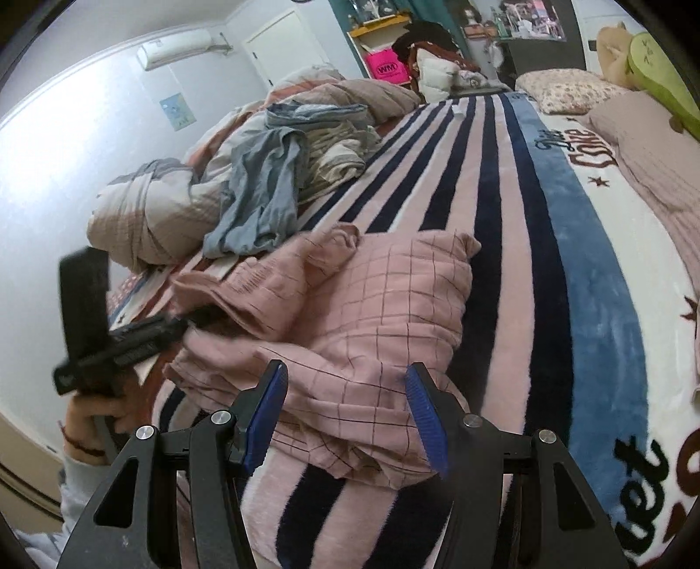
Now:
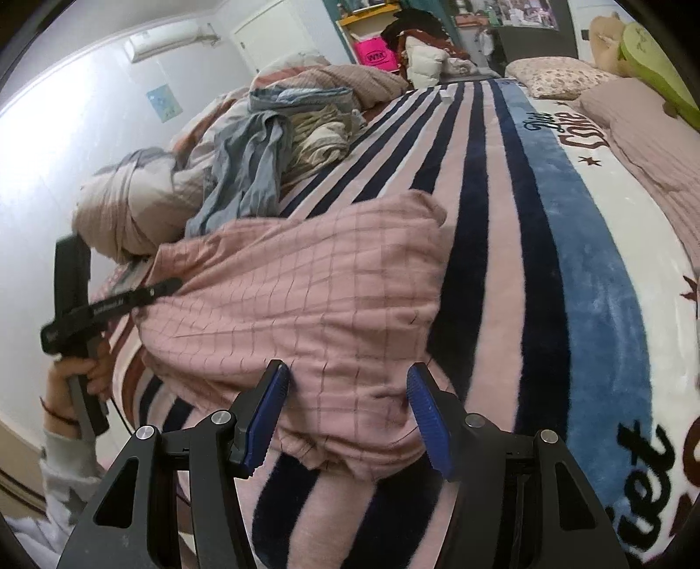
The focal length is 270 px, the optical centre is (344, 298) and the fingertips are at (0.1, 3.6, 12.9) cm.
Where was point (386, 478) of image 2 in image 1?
[408, 486]
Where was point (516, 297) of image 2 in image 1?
[526, 324]
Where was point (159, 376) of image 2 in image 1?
[181, 388]
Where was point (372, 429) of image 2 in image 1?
[391, 439]
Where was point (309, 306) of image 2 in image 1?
[335, 325]
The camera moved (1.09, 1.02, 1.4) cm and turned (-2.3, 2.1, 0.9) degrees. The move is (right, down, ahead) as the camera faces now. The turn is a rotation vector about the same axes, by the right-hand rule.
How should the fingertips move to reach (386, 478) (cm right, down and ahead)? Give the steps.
In image 1: (408, 486)
Lens distortion: too large to triangulate
Depth by eye ≈ 11.6 cm
Right of the camera ≈ 2.2 cm
Down from the camera ≈ 9.3 cm
Offset = (right, down, depth) - fingertips = (2.2, 9.3, 11.6) - (0.1, 3.6, 12.9) = (2.1, 5.7, -1.3) cm
Would closing now pinch that exact spot? no
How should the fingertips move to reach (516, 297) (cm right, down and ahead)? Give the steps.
In image 1: (526, 324)
Lens distortion: too large to triangulate
Depth by eye ≈ 15.6 cm
Right of the camera ≈ 11.7 cm
Down from the camera ≈ 0.0 cm
Offset = (right, down, depth) - fingertips = (11.7, 0.0, 15.6) - (0.1, 3.6, 12.9) = (11.6, -3.6, 2.7) cm
Would closing now pinch that exact spot? no
